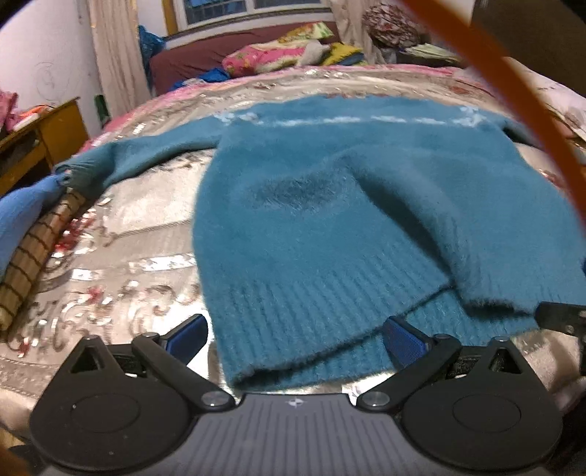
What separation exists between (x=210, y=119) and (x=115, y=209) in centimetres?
23.9

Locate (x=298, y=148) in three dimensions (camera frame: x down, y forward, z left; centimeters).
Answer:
(-11.6, 28.4, -0.3)

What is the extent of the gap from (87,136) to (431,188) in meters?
1.66

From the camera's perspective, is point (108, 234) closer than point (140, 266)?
No

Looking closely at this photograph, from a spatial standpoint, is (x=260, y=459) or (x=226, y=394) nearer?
(x=260, y=459)

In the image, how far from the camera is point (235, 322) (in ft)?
0.48

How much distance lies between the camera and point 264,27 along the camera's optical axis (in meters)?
1.61

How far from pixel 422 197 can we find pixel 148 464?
0.20 m

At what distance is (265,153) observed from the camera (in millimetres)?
278

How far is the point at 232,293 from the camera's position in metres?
0.16

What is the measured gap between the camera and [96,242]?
241 mm

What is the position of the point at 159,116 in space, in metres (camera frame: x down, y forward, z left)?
(-0.432, 0.699, 0.424)

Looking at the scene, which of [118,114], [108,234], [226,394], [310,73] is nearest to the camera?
[226,394]

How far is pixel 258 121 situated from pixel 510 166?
357 millimetres

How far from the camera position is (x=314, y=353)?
0.13m

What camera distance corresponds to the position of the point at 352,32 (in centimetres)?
161.3

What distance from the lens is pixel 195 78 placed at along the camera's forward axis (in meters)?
1.62

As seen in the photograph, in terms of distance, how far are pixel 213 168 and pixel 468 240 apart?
9.33 inches

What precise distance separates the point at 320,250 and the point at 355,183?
0.08 meters

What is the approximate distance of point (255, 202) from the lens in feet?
0.73

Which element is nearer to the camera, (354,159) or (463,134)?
(354,159)

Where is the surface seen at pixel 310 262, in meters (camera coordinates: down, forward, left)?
(0.005, 0.177, -0.010)

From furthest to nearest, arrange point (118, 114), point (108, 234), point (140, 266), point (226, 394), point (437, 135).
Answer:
point (118, 114), point (437, 135), point (108, 234), point (140, 266), point (226, 394)
